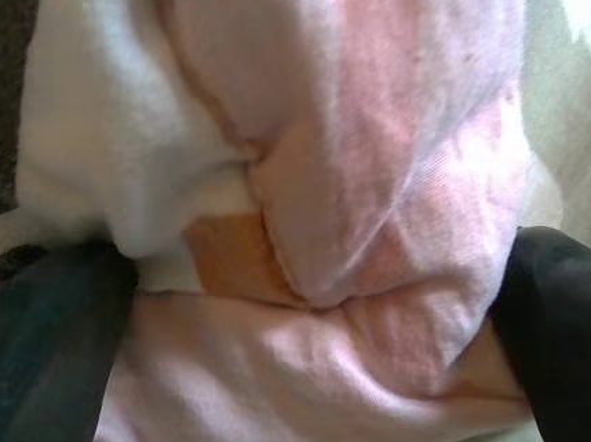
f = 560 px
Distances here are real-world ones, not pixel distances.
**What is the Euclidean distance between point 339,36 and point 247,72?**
approx. 1 cm

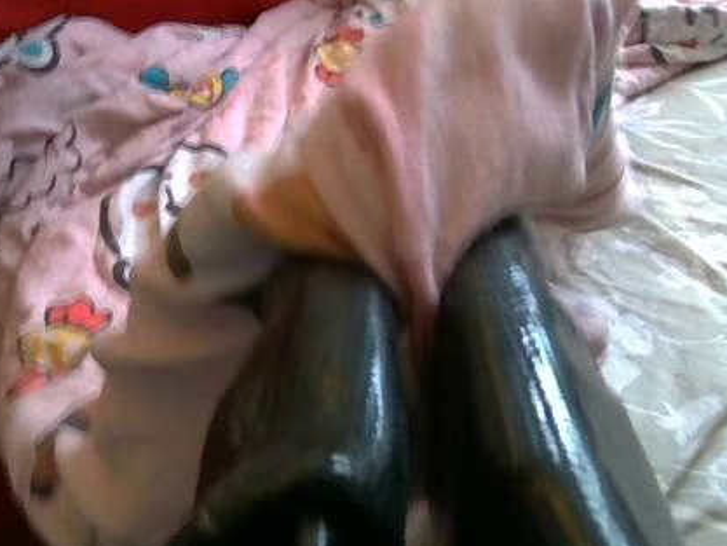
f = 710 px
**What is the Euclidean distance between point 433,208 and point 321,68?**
approx. 83 cm

